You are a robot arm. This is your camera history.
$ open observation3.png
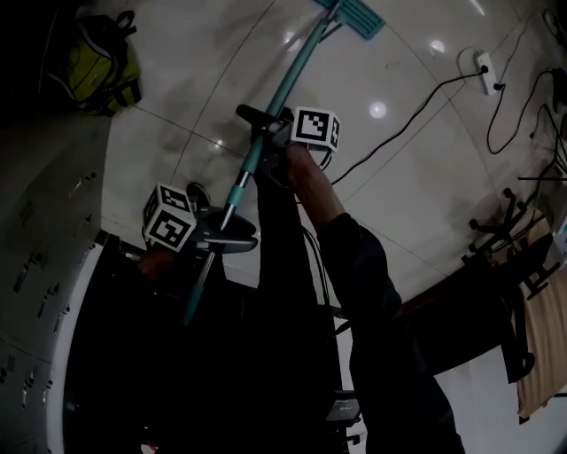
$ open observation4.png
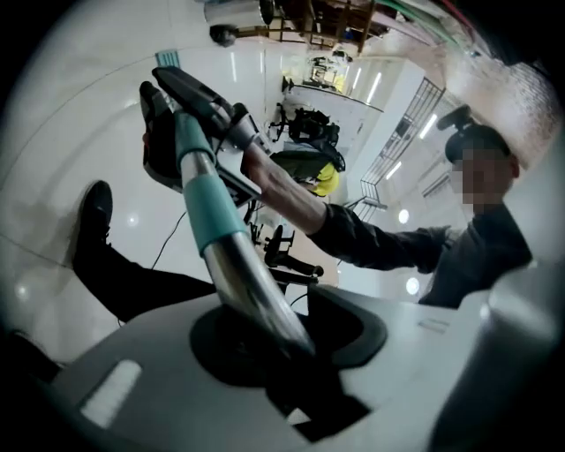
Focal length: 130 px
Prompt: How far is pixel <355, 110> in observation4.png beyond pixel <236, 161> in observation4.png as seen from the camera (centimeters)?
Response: Pixel <355, 110> in observation4.png is 210.6 cm farther back.

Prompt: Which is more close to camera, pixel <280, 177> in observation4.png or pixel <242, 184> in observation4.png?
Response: Pixel <242, 184> in observation4.png is closer.

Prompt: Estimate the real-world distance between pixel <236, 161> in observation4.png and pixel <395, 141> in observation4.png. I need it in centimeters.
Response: Estimated: 531.3 cm.

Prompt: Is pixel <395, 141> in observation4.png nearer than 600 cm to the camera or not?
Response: Yes.

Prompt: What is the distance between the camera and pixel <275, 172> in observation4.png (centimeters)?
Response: Looks like 18.5 cm.

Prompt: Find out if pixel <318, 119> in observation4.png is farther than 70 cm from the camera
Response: Yes.

